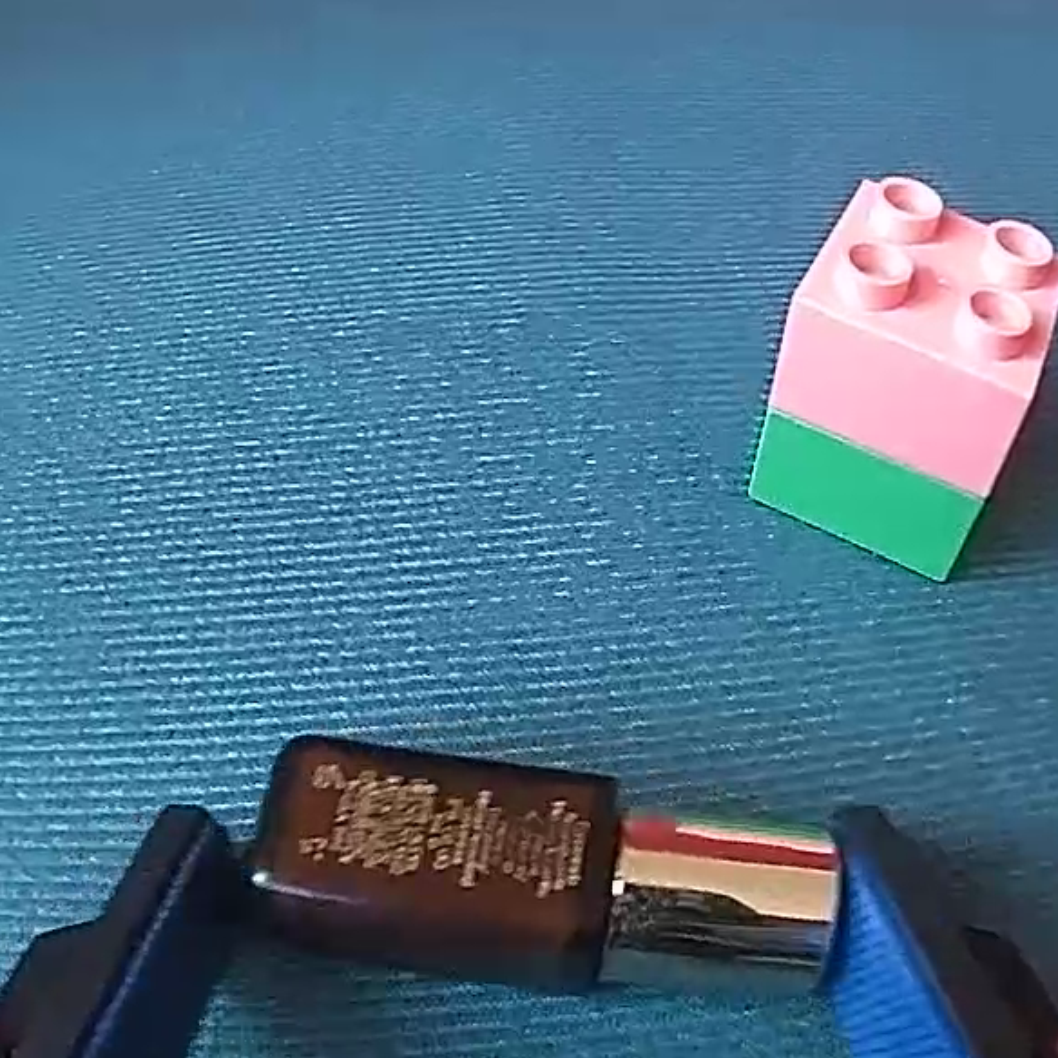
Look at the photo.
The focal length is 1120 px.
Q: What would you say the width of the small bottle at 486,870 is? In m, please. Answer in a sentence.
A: To grasp the small bottle at 486,870, the gripper must open about 0.02 metres.
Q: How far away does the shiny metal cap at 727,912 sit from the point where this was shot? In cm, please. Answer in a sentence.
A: The camera sees the shiny metal cap at 727,912 at a depth of 10 centimetres.
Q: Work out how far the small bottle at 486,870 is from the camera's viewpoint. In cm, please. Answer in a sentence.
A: The small bottle at 486,870 is at a depth of 10 centimetres.
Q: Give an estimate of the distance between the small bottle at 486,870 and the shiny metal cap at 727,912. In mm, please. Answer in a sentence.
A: The distance from the small bottle at 486,870 to the shiny metal cap at 727,912 is 24 millimetres.
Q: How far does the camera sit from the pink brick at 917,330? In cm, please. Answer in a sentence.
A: The range from the camera to the pink brick at 917,330 is 13 centimetres.
